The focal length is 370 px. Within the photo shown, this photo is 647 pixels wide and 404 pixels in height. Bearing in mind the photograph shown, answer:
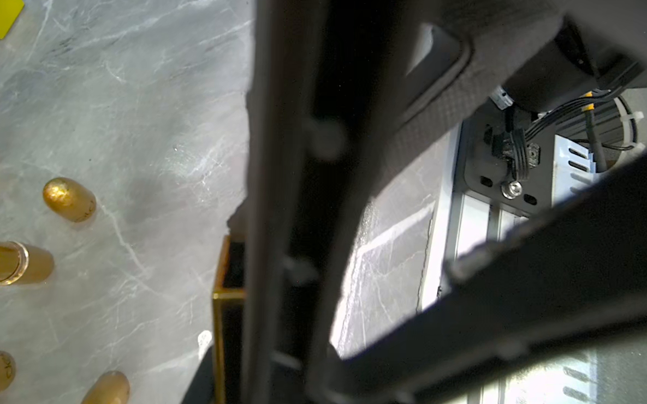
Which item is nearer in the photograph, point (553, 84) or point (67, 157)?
point (67, 157)

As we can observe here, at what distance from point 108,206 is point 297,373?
19.6cm

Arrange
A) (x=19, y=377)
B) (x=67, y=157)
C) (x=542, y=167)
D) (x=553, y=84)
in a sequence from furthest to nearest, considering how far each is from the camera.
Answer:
(x=542, y=167), (x=553, y=84), (x=67, y=157), (x=19, y=377)

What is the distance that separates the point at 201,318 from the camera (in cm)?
21.5

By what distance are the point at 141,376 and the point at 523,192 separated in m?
0.276

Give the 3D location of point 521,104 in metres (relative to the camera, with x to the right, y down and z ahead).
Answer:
(0.147, -0.070, 0.294)

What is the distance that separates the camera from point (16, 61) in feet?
0.669

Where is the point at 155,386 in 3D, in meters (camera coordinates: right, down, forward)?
(-0.093, 0.094, 0.202)

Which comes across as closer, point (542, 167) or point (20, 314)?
point (20, 314)

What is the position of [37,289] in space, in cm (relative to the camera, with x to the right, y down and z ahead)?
(-15.9, 4.6, 19.1)

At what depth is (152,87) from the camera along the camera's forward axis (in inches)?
8.98

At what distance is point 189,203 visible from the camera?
22.3 centimetres

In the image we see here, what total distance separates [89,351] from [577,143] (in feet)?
1.237

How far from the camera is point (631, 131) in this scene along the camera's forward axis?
1.105 ft

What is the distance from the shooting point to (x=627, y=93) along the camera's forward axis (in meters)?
0.350

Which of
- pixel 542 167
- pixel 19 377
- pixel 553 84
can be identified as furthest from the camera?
pixel 542 167

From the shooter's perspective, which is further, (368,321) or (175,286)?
(368,321)

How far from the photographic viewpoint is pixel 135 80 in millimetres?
225

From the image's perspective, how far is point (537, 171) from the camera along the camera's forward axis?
0.299m

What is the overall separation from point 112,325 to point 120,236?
46 millimetres

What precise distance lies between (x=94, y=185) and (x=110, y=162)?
1.6cm

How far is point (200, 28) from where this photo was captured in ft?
0.804
